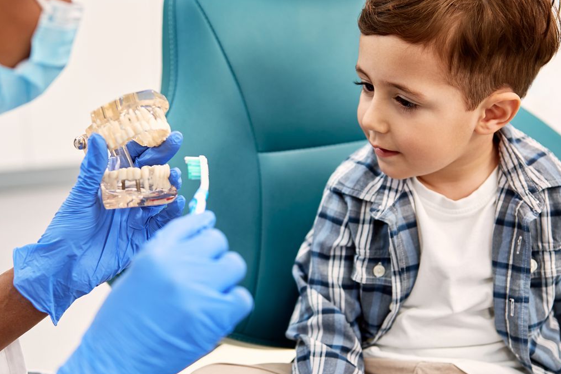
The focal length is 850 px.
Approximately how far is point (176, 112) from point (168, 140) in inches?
6.4

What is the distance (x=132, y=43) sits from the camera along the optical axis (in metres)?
2.90

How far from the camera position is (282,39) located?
51.9 inches

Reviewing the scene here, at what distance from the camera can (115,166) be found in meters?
1.12

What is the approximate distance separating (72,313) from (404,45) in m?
1.53

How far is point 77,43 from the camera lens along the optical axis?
2.79m

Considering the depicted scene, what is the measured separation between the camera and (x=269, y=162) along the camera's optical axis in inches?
51.3

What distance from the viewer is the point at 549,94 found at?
256cm

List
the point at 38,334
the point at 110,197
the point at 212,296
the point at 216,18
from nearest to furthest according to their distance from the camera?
1. the point at 212,296
2. the point at 110,197
3. the point at 216,18
4. the point at 38,334

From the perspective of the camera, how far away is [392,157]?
3.81 ft

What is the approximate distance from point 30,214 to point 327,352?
1.92 meters

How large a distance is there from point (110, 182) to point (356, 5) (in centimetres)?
55

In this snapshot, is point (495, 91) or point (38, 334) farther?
point (38, 334)

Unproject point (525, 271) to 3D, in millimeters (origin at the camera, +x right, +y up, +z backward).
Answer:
(339, -118, -1186)

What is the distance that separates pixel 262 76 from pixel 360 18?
0.18m

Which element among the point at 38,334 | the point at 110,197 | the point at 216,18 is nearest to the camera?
the point at 110,197

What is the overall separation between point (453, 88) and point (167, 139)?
0.39 metres

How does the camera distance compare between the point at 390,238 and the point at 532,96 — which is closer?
the point at 390,238

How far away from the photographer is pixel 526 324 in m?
1.17

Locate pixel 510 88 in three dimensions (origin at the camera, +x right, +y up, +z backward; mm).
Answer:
(319, 137, -1203)

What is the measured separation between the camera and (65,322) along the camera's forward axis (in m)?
2.31

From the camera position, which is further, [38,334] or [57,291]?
[38,334]

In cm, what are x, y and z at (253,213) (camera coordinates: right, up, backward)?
(-4, -4, -129)
